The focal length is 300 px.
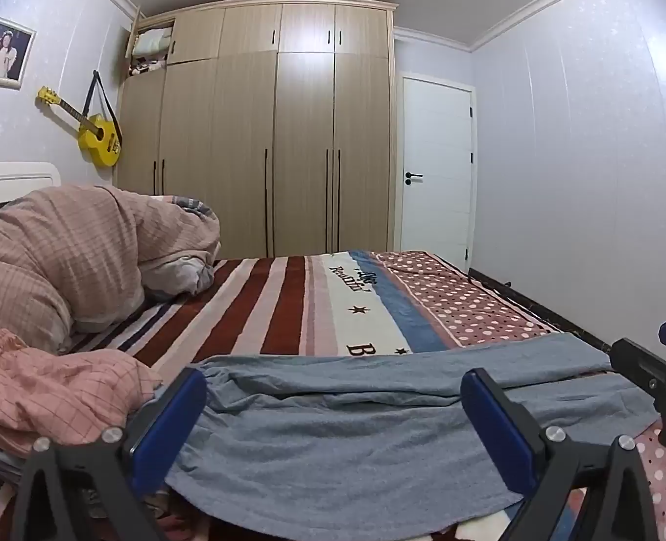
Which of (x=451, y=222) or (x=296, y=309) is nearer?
(x=296, y=309)

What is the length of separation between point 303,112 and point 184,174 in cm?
95.4

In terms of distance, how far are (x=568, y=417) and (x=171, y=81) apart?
266.1 cm

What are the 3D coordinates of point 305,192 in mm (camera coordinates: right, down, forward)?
(-190, -545, 2051)

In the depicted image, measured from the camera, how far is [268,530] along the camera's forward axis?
183mm

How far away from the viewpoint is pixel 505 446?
7.1 cm

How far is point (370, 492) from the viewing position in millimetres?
244

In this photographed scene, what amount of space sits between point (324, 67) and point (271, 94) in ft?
1.439

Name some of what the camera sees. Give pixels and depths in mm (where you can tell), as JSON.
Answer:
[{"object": "wardrobe", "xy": [278, 139], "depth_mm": 1928}, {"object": "pink checked garment", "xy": [43, 384]}, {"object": "striped bed blanket", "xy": [288, 305], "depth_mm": 793}, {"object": "bunched pink duvet", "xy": [67, 256]}]

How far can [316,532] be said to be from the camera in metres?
0.191

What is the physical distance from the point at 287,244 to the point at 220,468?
6.334 feet

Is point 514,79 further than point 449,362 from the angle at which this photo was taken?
Yes

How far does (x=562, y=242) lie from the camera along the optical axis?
5.472ft

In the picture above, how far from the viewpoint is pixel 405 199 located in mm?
2738

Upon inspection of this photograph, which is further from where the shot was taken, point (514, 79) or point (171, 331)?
point (514, 79)

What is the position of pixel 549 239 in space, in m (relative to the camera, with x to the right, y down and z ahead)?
(1.610, -0.246, 1.810)

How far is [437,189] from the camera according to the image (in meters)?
2.751

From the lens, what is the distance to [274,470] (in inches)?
10.46
